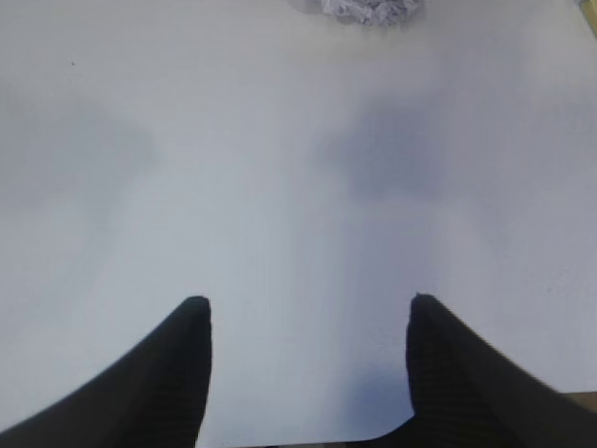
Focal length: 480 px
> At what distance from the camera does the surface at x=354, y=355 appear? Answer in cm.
Roughly 32 centimeters from the viewpoint.
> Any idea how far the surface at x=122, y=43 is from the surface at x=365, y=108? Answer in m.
roughly 0.16 meters
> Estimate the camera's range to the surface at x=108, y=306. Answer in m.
Roughly 0.30 meters.
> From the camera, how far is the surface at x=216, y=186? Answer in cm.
That's 31 centimeters.
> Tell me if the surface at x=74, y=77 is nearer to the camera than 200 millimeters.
no
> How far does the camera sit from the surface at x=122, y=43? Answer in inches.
Somewhere near 12 inches.
